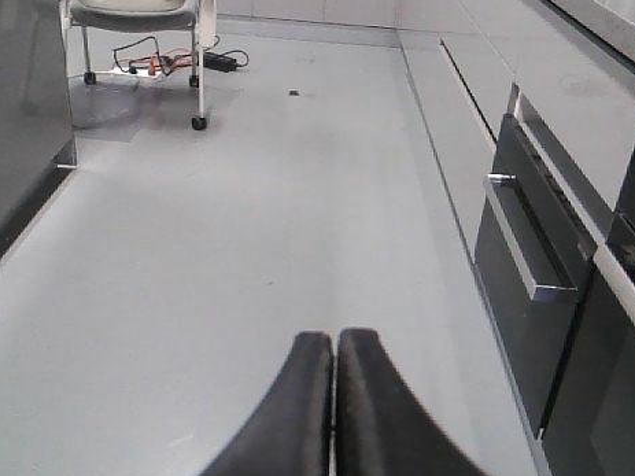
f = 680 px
**Depth of the point at 418,69 from the viewer?
[1] 2.94m
[2] 4.62m**
[1] 2.94m

**Find the real distance, not the image one, between the floor seen at 253,213 and the point at 442,37.
[1] 1.70m
[2] 0.95m**
[2] 0.95m

**How far apart, point to point, are the point at 155,152 and the point at 418,69?
[1] 2.12m
[2] 3.63m
[3] 0.72m
[4] 1.23m**
[4] 1.23m

**Let me know the depth of the floor seen at 253,213.
[1] 2.06m
[2] 0.93m
[3] 1.39m
[4] 3.06m**
[1] 2.06m

**Who's farther from the camera here, the point at 183,183 or the point at 279,17?
[1] the point at 183,183
[2] the point at 279,17**
[2] the point at 279,17

**Give the 3D distance separating the point at 183,183 and the point at 309,67.
[1] 0.73m
[2] 0.37m
[3] 1.43m**
[3] 1.43m

**How far off is the point at 155,152 from whoever took this picture?
[1] 2.38m
[2] 1.45m**
[1] 2.38m

